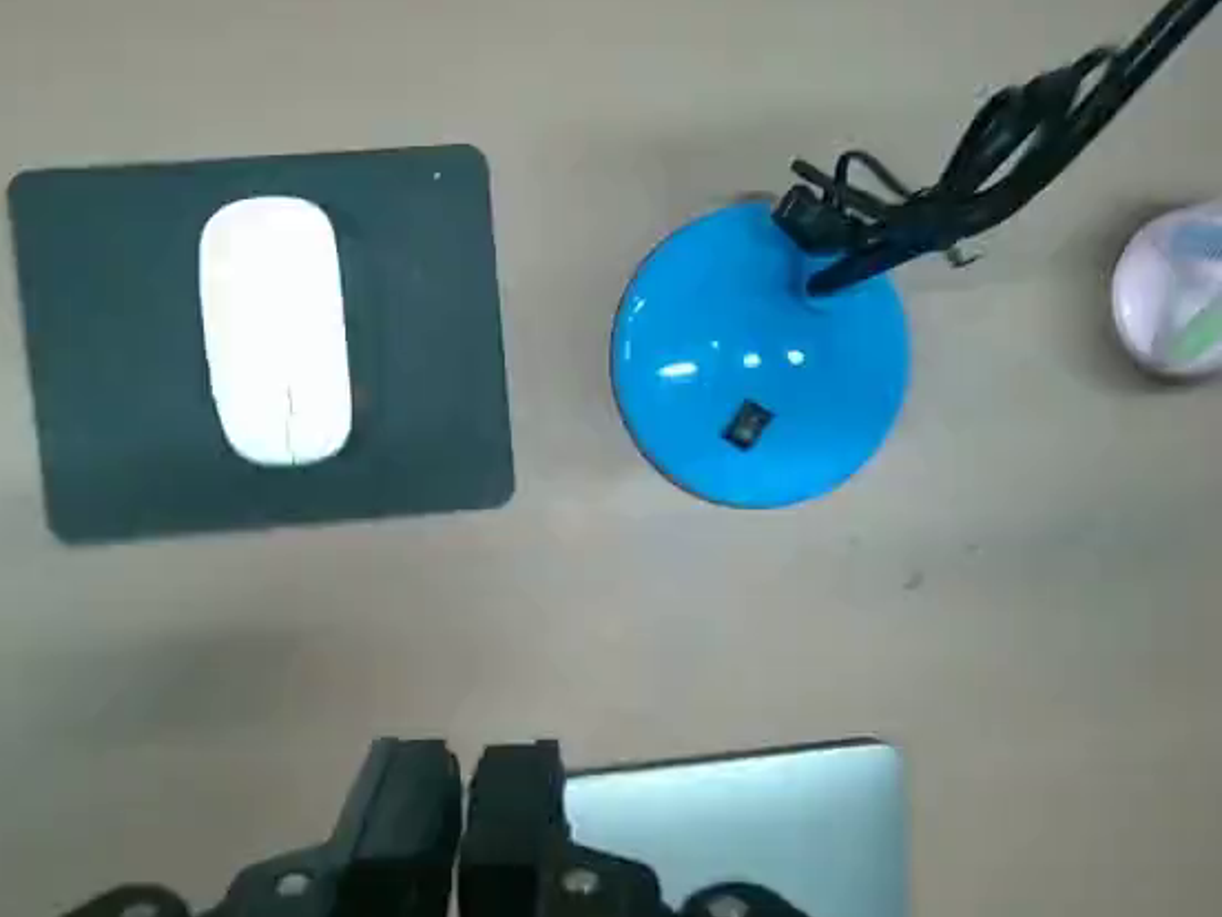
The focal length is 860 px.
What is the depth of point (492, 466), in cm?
39.1
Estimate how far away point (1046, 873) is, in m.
0.432
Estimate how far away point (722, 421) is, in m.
0.390
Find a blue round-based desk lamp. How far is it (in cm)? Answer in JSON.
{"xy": [758, 388], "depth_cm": 39.1}
